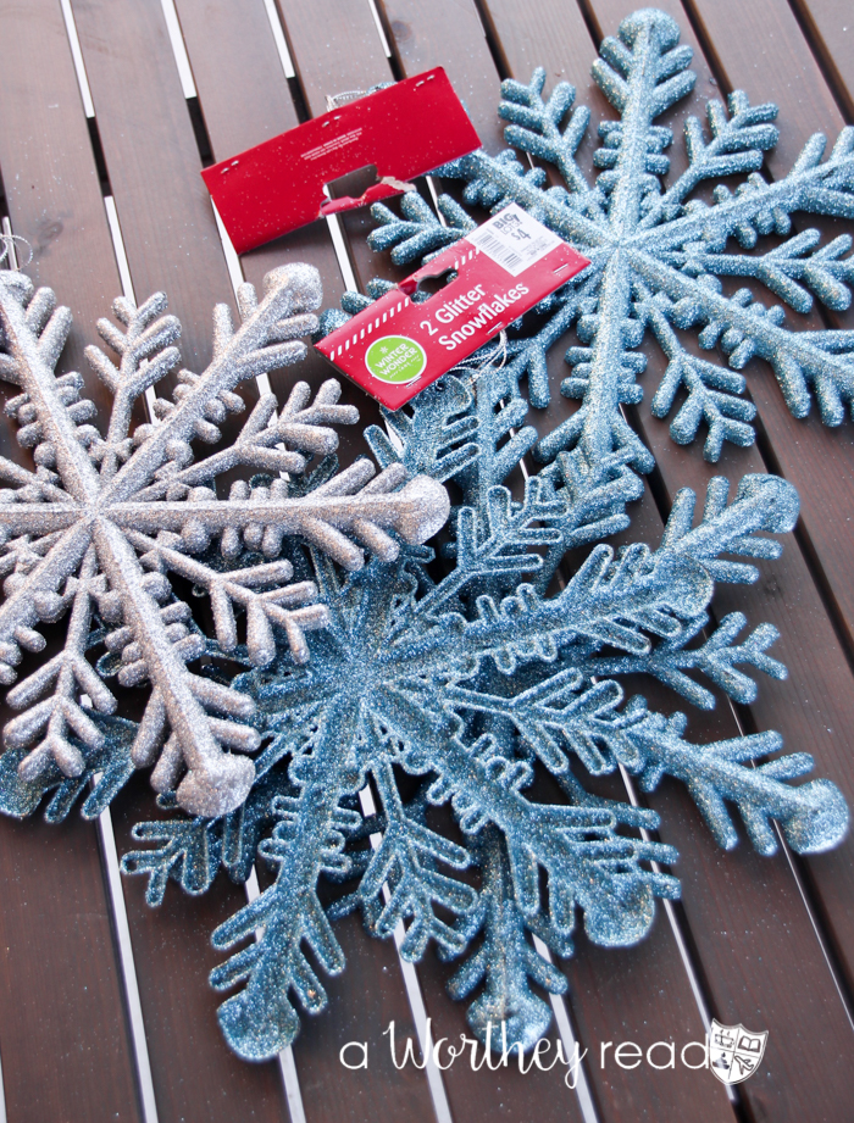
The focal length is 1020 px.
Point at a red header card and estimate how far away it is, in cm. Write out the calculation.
Pixel: (340, 151)
Endpoints: (218, 210), (462, 107)
Apparent size = √((462 − 218)² + (210 − 107)²) = 265 px
True size ≈ 10.9 cm
Depth = focal length × true size / apparent size = 1020 × 10.9 / 265 = 42.0 cm
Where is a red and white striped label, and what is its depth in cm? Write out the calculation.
Pixel: (455, 309)
Endpoints: (348, 377), (560, 238)
Apparent size = √((560 − 348)² + (377 − 238)²) = 254 px
True size ≈ 9.5 cm
Depth = focal length × true size / apparent size = 1020 × 9.5 / 254 = 38.1 cm
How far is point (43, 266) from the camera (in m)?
0.426
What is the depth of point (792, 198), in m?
0.413
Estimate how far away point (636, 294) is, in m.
0.407
